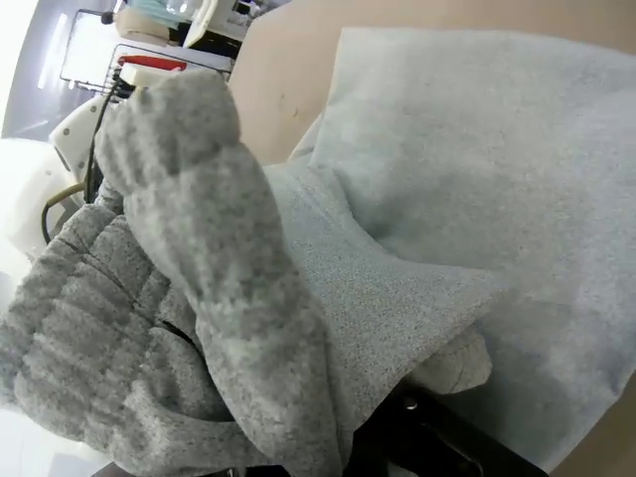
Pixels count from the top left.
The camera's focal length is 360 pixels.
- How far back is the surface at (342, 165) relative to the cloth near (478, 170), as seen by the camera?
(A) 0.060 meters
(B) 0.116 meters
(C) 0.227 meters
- (B)
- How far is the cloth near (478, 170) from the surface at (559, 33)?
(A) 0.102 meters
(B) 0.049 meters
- (A)
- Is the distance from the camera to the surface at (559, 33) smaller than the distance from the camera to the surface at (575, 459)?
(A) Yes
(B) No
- (B)
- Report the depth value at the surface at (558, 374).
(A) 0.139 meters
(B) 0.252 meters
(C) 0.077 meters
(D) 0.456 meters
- (A)
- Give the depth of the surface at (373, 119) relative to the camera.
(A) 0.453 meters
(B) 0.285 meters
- (B)
